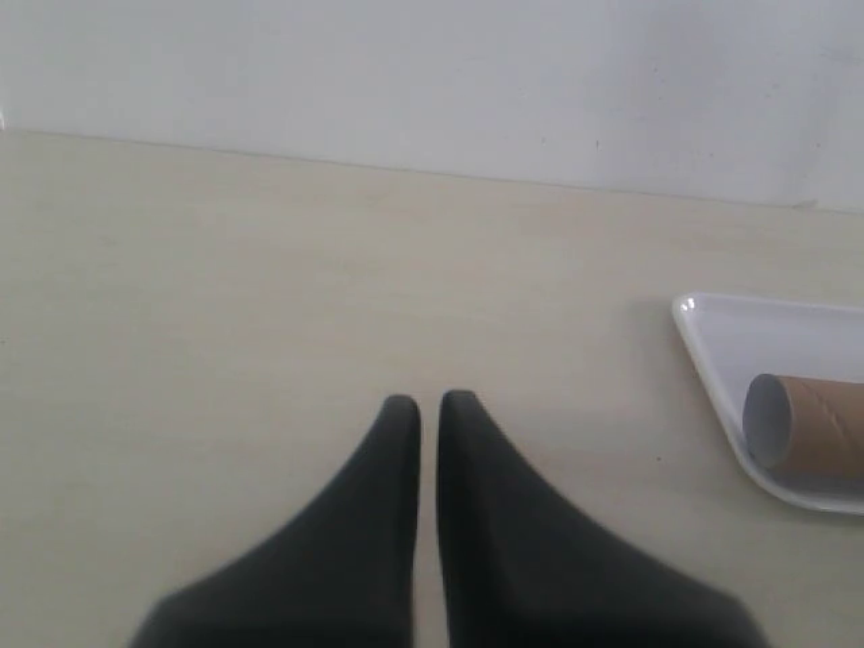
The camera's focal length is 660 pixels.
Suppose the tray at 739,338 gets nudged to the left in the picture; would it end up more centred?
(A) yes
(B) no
(A) yes
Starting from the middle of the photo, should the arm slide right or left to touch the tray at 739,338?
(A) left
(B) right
(B) right
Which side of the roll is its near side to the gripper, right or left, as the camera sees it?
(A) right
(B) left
(B) left
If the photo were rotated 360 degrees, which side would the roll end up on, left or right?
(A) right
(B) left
(A) right
